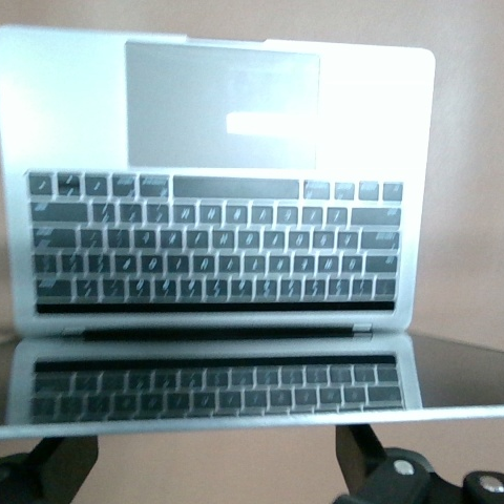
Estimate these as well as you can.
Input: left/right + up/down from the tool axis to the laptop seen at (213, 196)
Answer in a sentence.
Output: To aim the arm at the laptop seen at (213, 196), jog it 11 mm left and 93 mm up.
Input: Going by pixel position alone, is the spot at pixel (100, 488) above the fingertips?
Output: No.
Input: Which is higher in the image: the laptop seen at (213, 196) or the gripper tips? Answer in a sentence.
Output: The laptop seen at (213, 196) is higher in the image.
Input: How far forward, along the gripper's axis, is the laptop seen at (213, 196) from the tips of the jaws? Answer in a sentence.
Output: Moving straight along its axis, the tool tip reaches the level of the laptop seen at (213, 196) after 135 mm.
